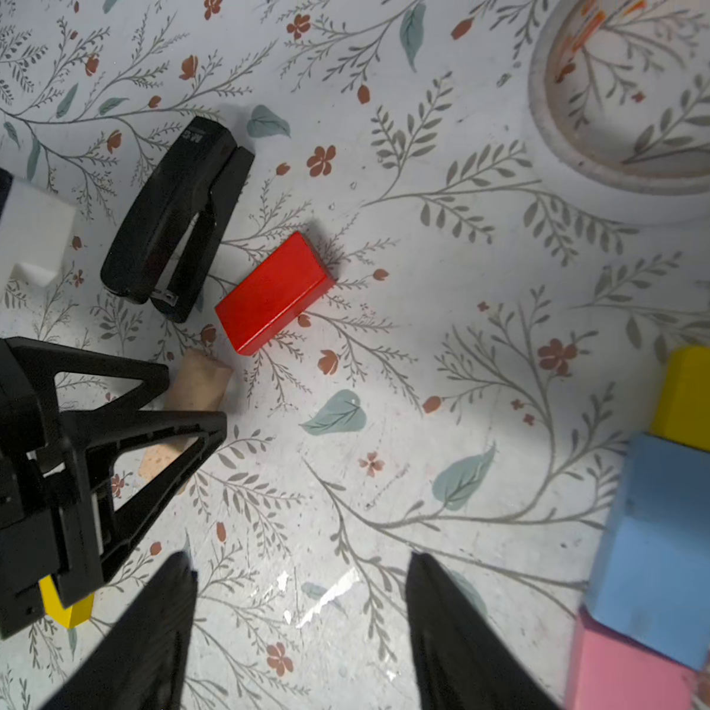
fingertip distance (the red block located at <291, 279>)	131 mm
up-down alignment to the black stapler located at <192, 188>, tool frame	65 mm up
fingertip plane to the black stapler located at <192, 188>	155 mm
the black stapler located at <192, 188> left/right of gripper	left
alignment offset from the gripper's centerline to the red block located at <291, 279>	8 mm left, 28 mm up
